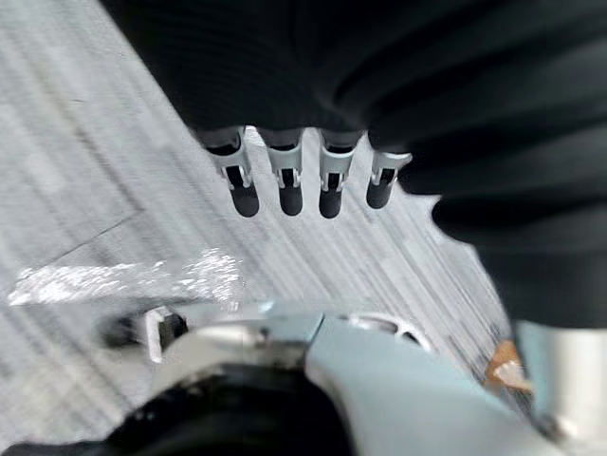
Query: Estimate the camera's range to the spot at [160, 104].
Result: 58.9 cm
Query: Compute the depth of the spot at [141, 219] in camera coordinates.
Result: 54.5 cm
Query: Find the distance between the spot at [79, 53] and the camera.
Result: 55.0 cm
Query: Compare the depth of the spot at [516, 432] and the spot at [332, 46]; which is closer to the camera?
Result: the spot at [332, 46]
Query: Tell me how far into the scene the spot at [259, 431] sits, measured from the camera.
Result: 10.5 cm
Query: In this picture, how far from the camera is the spot at [369, 415]?
Result: 9.3 cm
Query: Length of the straight line joining the spot at [259, 431] and the spot at [79, 53]?
Result: 74.9 cm
Query: Please compute the straight-line distance between the spot at [160, 104] and the spot at [369, 415].
Result: 67.8 cm
